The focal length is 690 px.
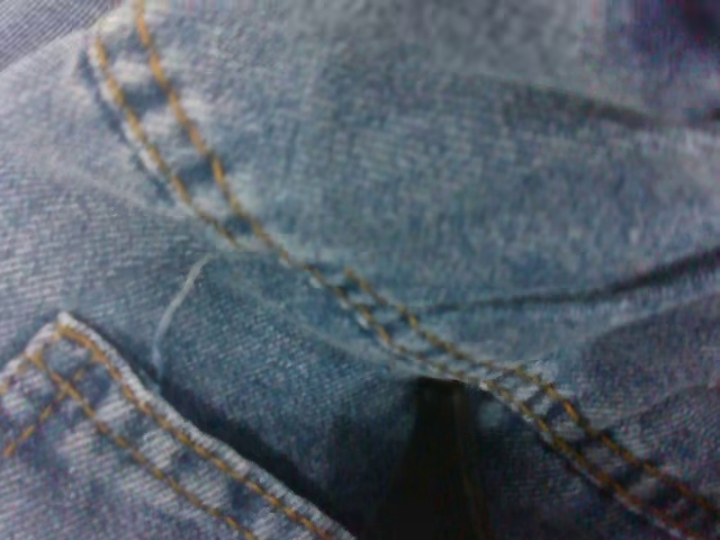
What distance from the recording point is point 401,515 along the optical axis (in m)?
0.085

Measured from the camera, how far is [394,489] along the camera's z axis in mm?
91

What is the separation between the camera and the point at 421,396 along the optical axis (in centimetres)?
9.4

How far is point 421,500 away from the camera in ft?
0.288
